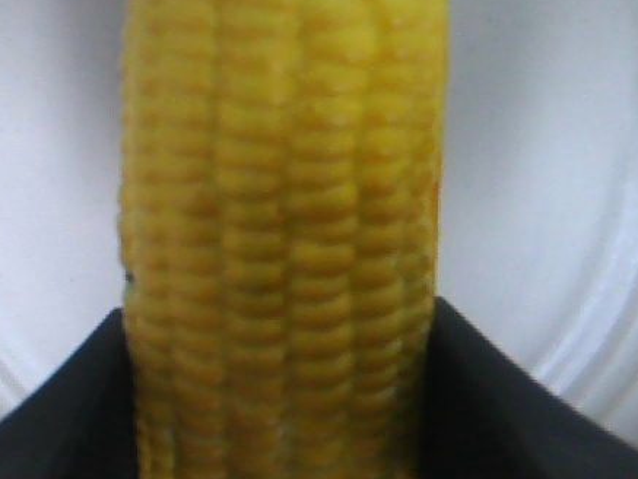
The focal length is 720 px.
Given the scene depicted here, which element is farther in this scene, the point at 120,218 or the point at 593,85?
the point at 593,85

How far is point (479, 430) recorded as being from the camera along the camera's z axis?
0.08 m

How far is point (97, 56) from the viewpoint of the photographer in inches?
5.79

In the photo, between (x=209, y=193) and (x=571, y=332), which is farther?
(x=571, y=332)

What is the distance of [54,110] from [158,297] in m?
0.07

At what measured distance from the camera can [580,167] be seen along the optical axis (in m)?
0.15

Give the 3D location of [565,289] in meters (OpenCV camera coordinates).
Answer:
(0.053, 0.011, 0.161)

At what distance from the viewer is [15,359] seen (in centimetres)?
17.0

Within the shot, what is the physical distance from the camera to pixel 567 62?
145mm

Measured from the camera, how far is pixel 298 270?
0.298 feet

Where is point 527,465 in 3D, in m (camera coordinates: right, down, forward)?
(0.020, 0.022, 0.076)

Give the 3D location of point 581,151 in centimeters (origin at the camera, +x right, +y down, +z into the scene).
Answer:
(5.4, -1.8, 15.1)

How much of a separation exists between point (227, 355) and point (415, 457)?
0.095 feet

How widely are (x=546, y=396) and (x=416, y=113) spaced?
0.04 metres

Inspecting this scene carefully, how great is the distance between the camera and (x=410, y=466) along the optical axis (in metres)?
0.07

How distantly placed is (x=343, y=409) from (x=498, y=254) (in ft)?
0.25

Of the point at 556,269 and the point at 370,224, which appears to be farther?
the point at 556,269

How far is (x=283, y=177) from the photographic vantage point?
0.284 ft

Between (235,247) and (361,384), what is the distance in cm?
2.6

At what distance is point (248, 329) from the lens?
0.304 ft

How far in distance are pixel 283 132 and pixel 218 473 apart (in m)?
0.04
